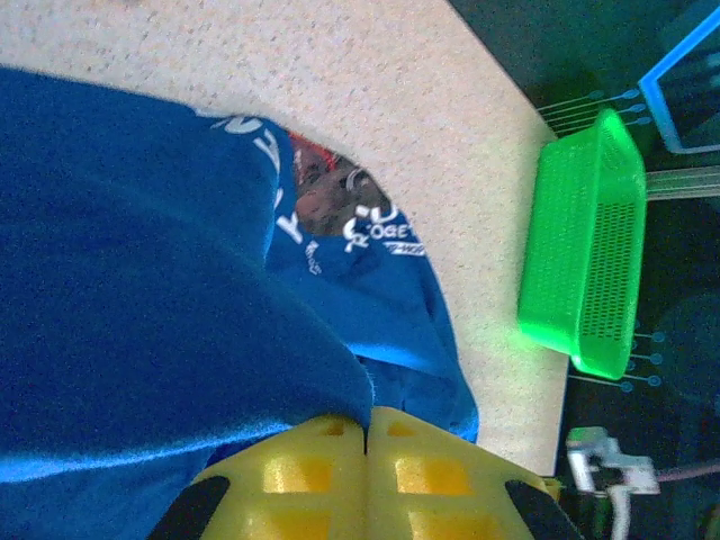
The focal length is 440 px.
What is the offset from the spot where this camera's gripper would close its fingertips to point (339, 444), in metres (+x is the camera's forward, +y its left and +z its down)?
(-0.020, 0.005, -0.005)

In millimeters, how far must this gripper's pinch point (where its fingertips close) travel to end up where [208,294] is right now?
95

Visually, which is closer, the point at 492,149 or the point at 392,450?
the point at 392,450

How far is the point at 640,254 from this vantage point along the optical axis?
0.744 m

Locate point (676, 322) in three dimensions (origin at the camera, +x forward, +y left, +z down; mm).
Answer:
(723, -529, 88)

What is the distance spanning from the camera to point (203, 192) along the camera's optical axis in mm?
258

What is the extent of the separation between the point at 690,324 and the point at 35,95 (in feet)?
2.881

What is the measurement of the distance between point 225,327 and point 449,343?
330 mm

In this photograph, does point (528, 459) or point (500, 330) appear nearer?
point (500, 330)

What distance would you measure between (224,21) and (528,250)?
505 millimetres

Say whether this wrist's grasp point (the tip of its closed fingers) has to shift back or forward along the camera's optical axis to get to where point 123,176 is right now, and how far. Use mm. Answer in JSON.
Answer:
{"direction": "forward", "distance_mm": 143}

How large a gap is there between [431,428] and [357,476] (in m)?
0.020

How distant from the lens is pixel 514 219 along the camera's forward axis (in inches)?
24.68

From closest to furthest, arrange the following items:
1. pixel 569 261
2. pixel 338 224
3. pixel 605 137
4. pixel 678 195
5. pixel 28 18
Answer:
1. pixel 28 18
2. pixel 338 224
3. pixel 569 261
4. pixel 605 137
5. pixel 678 195

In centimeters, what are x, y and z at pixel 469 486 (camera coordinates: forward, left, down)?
(6.4, -1.6, 3.2)

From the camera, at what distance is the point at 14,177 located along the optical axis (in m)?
0.197

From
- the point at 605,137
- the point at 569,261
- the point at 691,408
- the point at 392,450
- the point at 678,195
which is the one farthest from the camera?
the point at 678,195

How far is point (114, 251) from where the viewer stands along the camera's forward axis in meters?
0.181

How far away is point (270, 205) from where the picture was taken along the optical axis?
28.7 cm

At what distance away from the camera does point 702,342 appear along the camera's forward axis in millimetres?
693

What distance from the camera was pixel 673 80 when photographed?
21.69 inches

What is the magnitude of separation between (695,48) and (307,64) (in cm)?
45.8

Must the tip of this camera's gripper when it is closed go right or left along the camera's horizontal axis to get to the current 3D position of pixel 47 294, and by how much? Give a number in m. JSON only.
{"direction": "left", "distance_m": 0.120}

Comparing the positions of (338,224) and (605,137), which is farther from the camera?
(605,137)

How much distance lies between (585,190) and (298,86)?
424 millimetres

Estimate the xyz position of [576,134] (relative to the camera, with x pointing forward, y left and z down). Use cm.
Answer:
(62.4, -31.1, -19.4)

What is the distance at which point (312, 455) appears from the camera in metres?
0.070
